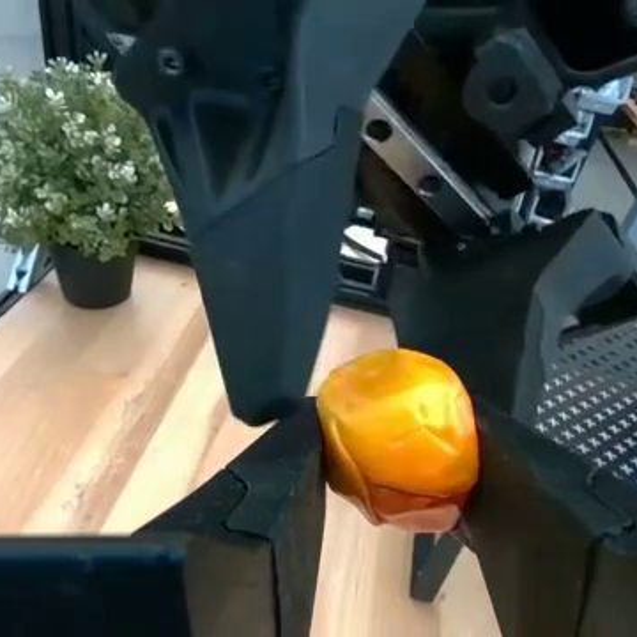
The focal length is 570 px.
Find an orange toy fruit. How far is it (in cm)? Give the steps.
Location: (402, 434)
Edges: (387, 349), (413, 532)
Size in pixels = √((413 - 387)² + (532 - 349)²) = 185 px
Physical size ≈ 3.0 cm
Distance from the camera = focal length · physical size / size in pixels = 570 · 3.0 / 185 = 9.2 cm
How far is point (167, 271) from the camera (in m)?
0.627
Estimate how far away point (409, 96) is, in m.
0.133
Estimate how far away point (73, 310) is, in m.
0.550
